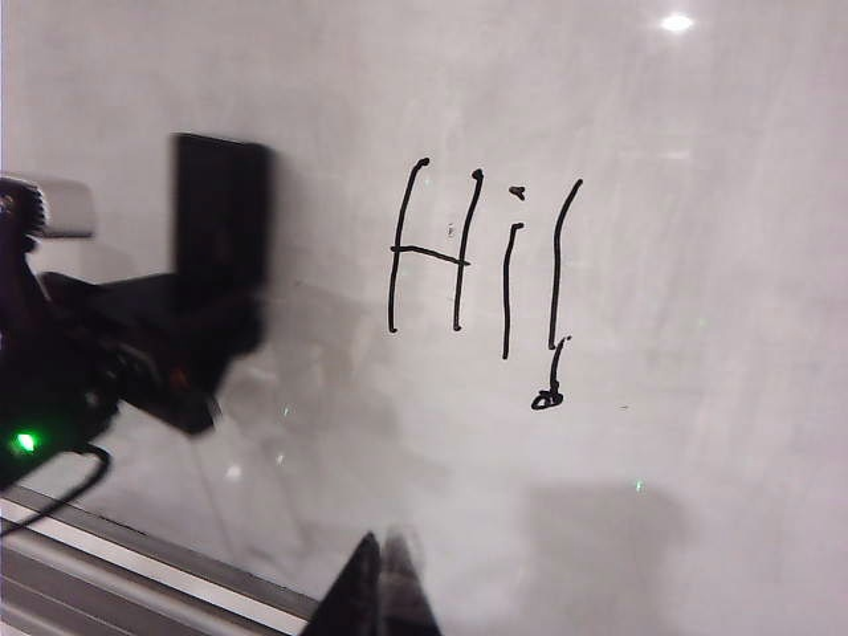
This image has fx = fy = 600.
Operator: Along the tool's pointing axis, how far past the tip is the whiteboard seen at (663,439)? Reply in plain English.
Robot: Along the tool axis, the whiteboard seen at (663,439) sits beyond the tool tip by 168mm.
Operator: left or right of the gripper, the whiteboard seen at (663,439)? Reply in plain English.
Robot: Measured against the claw, the whiteboard seen at (663,439) lies right.
